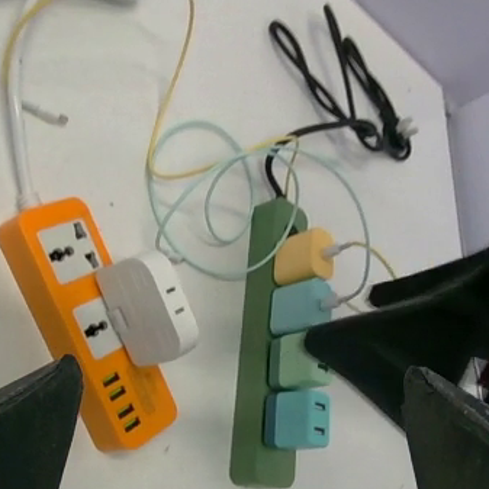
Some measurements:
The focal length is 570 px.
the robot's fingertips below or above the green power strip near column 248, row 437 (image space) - above
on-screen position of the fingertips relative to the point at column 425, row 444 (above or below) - above
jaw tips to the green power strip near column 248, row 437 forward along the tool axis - 12.1 centimetres
